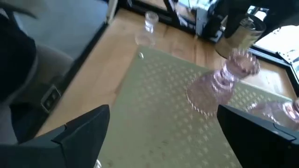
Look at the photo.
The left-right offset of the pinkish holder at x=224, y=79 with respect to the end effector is 8.4 centimetres right.
